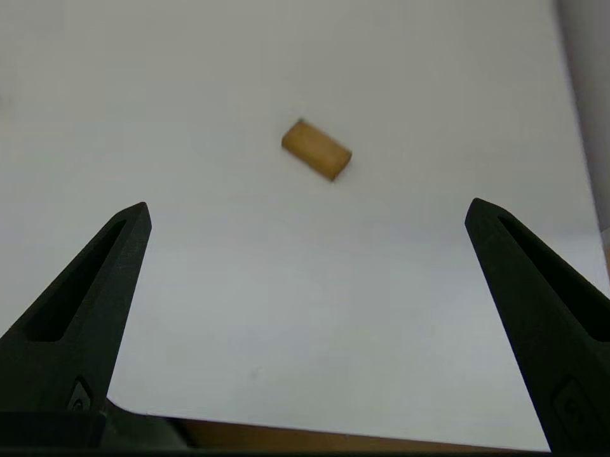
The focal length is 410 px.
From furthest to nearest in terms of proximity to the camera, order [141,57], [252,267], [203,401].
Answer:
1. [141,57]
2. [252,267]
3. [203,401]

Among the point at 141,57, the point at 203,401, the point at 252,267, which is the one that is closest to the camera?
the point at 203,401

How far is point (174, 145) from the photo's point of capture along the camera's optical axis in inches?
14.67

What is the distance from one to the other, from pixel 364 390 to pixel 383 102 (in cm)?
27.5

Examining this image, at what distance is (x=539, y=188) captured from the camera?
0.42 meters

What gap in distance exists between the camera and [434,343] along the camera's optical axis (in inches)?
13.77

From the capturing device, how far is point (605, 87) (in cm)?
43.9

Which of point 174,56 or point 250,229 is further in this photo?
point 174,56

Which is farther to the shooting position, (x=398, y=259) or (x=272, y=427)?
(x=398, y=259)

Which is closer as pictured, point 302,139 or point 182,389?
point 182,389

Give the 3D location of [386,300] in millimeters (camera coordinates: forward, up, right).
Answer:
(356, -61, 68)

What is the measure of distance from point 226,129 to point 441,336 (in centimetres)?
26.6

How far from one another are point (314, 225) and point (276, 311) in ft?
0.28

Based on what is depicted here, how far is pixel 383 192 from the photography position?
38.9 centimetres

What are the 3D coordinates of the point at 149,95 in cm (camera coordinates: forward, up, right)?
(38.6, 12.9, -15.2)

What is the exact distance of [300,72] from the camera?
420 mm

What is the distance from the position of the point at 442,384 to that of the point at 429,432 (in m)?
0.04

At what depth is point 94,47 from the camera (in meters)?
0.40

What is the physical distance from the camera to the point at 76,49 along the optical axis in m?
0.39

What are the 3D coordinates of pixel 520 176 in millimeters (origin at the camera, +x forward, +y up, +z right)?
(417, 50, 208)

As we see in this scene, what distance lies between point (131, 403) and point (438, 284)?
269 millimetres

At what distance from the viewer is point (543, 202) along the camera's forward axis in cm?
41.2

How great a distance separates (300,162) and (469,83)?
0.21 meters
